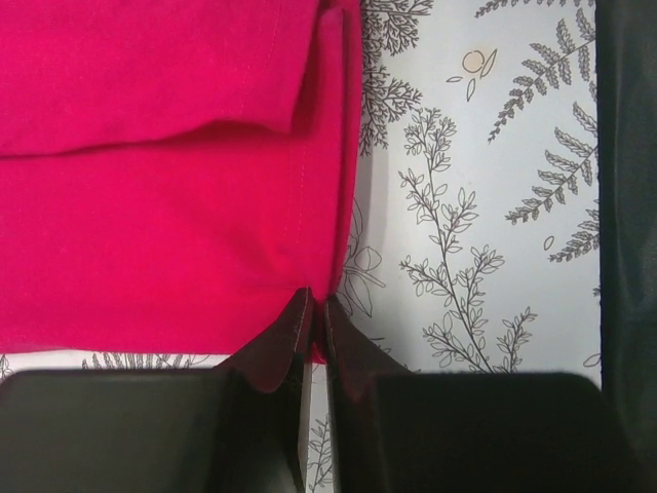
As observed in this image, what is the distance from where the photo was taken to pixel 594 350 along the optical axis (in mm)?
136

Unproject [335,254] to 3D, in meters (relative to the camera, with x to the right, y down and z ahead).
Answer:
(0.005, 0.001, 0.148)

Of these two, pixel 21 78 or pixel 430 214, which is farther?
pixel 21 78

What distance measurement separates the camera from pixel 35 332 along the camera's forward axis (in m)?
0.17

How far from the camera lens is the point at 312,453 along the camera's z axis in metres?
0.16

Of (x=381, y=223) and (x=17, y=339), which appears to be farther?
(x=17, y=339)

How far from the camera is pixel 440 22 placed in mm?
141

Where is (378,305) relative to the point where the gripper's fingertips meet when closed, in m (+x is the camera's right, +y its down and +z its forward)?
(0.023, 0.003, 0.001)

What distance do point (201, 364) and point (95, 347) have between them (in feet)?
0.15

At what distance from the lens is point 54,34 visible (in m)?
0.17

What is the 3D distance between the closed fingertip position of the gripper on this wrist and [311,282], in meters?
0.006

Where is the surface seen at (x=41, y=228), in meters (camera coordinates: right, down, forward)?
(-0.120, -0.009, 0.171)

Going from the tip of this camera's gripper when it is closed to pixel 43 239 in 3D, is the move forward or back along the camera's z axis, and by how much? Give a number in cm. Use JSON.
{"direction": "forward", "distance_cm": 2.2}

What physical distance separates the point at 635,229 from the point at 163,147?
17.2cm

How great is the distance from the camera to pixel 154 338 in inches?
6.42

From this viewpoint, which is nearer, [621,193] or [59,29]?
[621,193]

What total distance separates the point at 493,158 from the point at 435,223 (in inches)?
1.17

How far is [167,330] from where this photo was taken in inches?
6.37

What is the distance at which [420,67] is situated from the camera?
0.14m

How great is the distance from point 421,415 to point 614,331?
0.14m

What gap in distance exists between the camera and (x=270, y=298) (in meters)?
0.15

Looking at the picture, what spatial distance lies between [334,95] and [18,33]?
0.14m

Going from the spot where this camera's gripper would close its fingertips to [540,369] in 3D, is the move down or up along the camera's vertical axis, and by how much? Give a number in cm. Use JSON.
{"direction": "down", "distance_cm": 2.4}

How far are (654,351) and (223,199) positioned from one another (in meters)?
0.16

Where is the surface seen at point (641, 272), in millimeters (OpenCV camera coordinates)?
(107, 7, 132)
